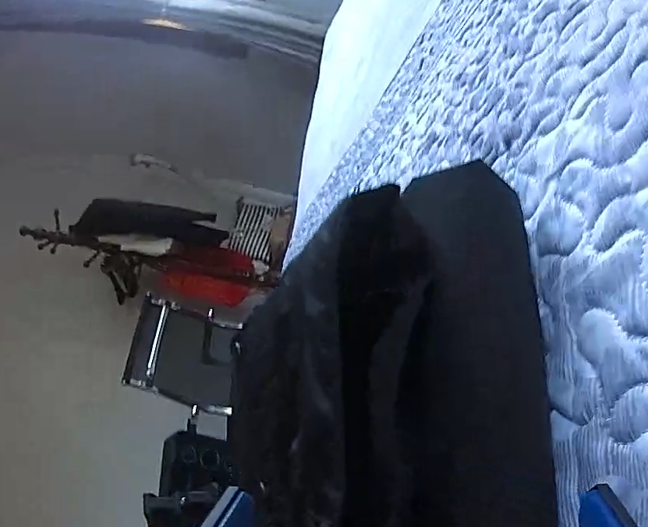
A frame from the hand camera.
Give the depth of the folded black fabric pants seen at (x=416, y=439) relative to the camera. 0.15 metres.
